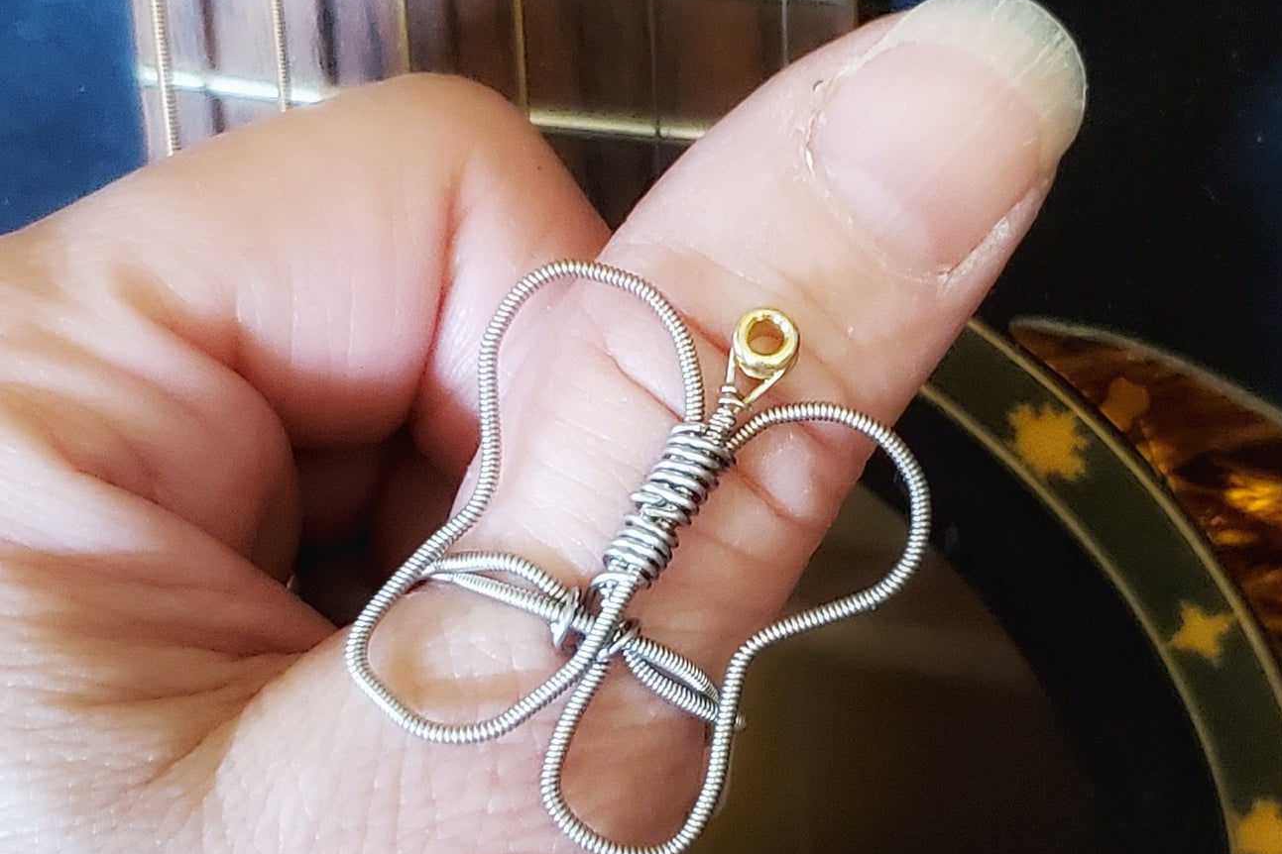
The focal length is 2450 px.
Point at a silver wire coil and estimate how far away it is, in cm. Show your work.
Location: (628, 572)
Edge pixels: (499, 736), (788, 322)
Size in pixels = √((788 - 499)² + (736 - 322)²) = 505 px
Real size ≈ 2.9 cm
Distance from the camera = focal length · real size / size in pixels = 2450 · 2.9 / 505 = 14.1 cm
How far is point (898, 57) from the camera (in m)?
0.143
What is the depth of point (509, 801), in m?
0.144
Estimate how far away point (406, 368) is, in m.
0.177
